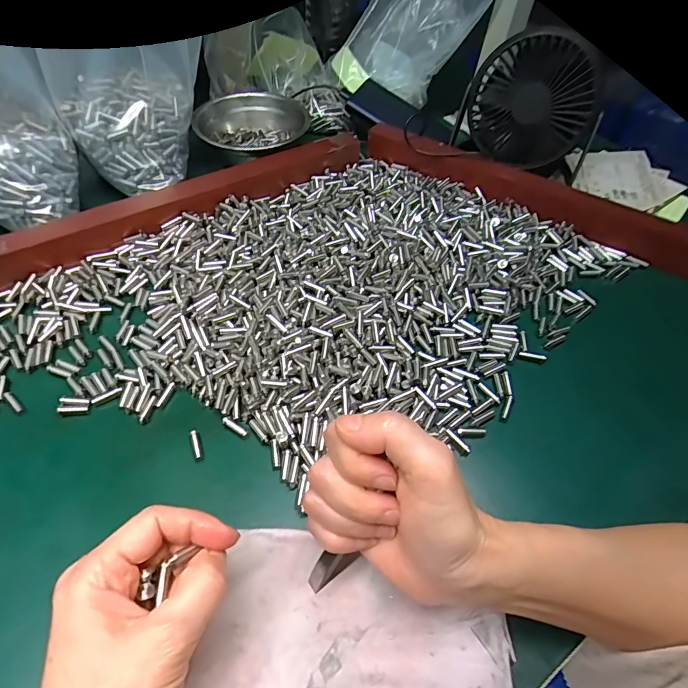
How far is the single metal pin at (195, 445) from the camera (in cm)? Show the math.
Endpoints: (192, 429), (200, 461)
Actual span ≈ 2.2 cm
Span in the image = √((200 − 192)² + (461 − 429)²) = 33 px
Focal length ≈ 440 px
Distance from the camera = focal length × actual span ÷ span in the image = 440 × 2.2 ÷ 33 = 29.3 cm
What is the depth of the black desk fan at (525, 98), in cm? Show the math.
Endpoints: (567, 27), (514, 166)
Actual span ≈ 15.4 cm
Span in the image = √((567 − 514)² + (166 − 27)²) = 149 px
Distance from the camera = focal length × actual span ÷ span in the image = 440 × 15.4 ÷ 149 = 45.5 cm
